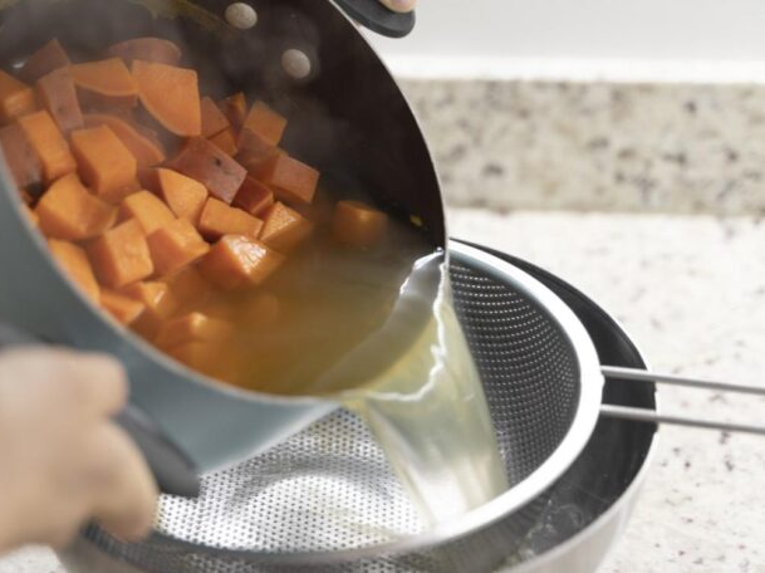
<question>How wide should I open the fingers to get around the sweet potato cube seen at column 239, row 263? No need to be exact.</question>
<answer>About 2 cm</answer>
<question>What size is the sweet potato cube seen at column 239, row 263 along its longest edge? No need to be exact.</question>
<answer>About 3 cm</answer>
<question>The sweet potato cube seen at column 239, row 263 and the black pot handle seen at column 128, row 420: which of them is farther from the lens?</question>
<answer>The sweet potato cube</answer>
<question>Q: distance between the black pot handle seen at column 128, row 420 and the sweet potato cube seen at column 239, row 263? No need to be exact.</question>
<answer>About 15 cm</answer>
